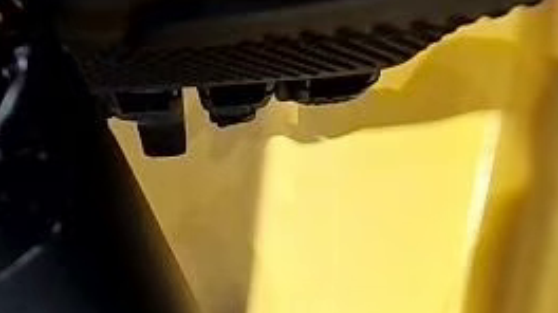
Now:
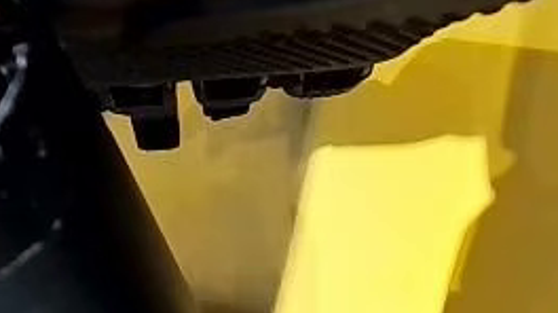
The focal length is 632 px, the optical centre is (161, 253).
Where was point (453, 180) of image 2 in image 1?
[372, 243]
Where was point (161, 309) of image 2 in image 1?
on the gripper
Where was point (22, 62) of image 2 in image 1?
on the gripper
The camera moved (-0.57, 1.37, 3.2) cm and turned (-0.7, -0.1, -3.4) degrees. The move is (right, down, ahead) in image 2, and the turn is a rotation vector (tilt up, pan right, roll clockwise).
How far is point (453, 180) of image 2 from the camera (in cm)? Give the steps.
In image 1: (372, 243)
Lens distortion: small
With the camera's turn undone = (372, 243) rotated by (0.7, 0.1, 3.4) degrees = (374, 248)
Disparity in x = 374 - 453 = -79 px
Pixels from centre = 374 - 161 = 213 px
Depth = (focal length * move right - pixels from centre * move ahead) / disparity = (632 * (-0.57) - 213 * 3.2) / (-79) = (-360.24 - 681.6) / (-79) = -1041.84 / (-79) = 13.2 cm
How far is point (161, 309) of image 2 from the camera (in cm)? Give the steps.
In image 1: it moves with the camera, so can't triangulate
Estimated depth ≈ 6.1 cm
